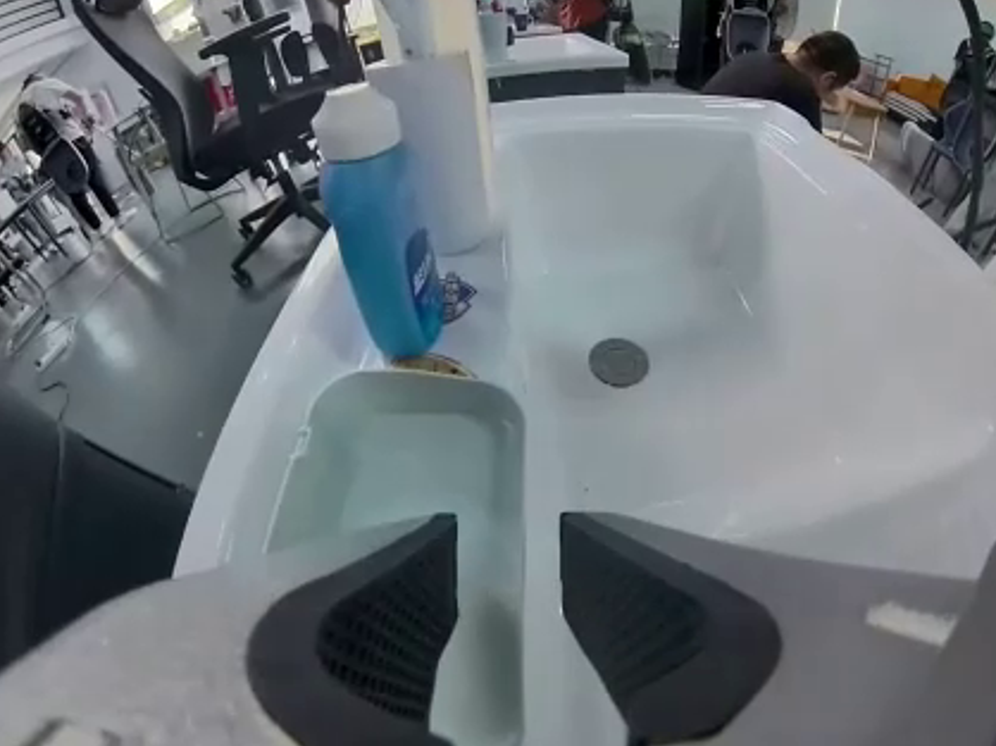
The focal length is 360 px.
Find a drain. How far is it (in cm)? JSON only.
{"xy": [615, 363], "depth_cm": 33.3}
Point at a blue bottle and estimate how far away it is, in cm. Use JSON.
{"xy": [382, 253], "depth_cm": 12.4}
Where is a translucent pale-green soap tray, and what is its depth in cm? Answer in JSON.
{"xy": [403, 458], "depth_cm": 12.7}
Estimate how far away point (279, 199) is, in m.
1.152
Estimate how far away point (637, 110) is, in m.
0.352
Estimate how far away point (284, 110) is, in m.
0.834
